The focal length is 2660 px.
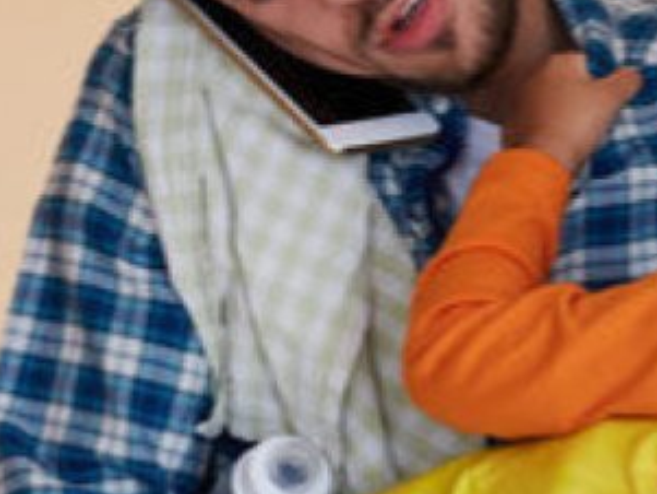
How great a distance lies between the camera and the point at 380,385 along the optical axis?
1477mm

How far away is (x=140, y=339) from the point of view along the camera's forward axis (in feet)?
4.60

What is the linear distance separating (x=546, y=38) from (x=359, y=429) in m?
0.26

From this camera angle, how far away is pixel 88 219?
1.43 m

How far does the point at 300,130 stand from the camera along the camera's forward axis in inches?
57.7

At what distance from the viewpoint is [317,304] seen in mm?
1419

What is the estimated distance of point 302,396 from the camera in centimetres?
142

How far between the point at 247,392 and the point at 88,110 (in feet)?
0.61

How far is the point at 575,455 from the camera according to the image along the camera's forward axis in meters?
1.22

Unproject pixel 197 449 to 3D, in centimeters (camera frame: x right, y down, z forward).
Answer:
(-7, 11, 143)

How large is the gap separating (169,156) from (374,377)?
17cm

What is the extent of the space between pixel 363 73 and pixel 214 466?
9.0 inches

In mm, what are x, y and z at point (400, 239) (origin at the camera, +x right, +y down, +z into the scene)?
(40, -4, 1476)

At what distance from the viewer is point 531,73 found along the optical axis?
60.3 inches

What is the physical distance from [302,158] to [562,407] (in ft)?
0.94

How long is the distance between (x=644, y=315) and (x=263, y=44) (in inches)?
13.7

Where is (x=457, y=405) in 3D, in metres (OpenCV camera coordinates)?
(0.06, 0.07, 1.25)

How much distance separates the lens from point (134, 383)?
139cm
